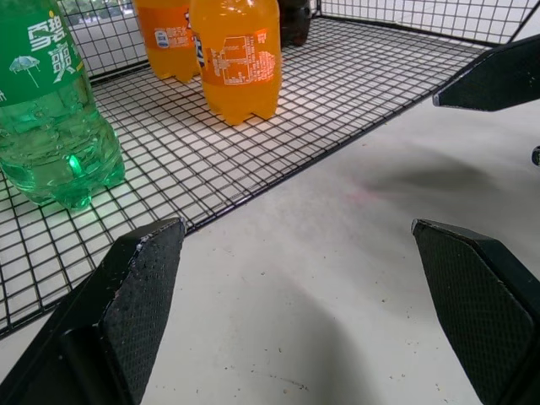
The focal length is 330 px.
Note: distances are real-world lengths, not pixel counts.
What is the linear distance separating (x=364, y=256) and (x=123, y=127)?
225 mm

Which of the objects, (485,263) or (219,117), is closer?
(485,263)

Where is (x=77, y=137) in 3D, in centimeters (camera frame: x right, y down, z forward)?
(-10.4, -3.6, 17.9)

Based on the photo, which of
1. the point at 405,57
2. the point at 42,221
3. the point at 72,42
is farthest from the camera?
the point at 405,57

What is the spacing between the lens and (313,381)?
0.386 ft

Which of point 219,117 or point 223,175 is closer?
point 223,175

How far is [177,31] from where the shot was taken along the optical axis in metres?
0.275

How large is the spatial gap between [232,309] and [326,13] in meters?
0.465

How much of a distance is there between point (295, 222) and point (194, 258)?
55 mm

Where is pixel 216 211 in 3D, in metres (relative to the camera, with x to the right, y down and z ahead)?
(-0.030, 0.004, 0.190)

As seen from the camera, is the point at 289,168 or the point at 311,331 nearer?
the point at 311,331

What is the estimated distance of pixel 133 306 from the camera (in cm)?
6.7

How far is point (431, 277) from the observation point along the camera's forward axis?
9.3 centimetres

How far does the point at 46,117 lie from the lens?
0.164m

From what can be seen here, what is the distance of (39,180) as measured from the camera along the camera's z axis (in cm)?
17.5

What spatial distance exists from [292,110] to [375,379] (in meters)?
0.210

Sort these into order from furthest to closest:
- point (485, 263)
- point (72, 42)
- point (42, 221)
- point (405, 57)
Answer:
point (405, 57)
point (42, 221)
point (72, 42)
point (485, 263)

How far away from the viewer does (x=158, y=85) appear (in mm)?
334

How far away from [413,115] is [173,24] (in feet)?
0.671

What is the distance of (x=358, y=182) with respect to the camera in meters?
0.197

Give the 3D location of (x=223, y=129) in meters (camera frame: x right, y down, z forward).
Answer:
(-0.037, -0.058, 0.261)

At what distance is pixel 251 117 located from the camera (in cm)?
26.9

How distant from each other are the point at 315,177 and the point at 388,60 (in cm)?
20.5
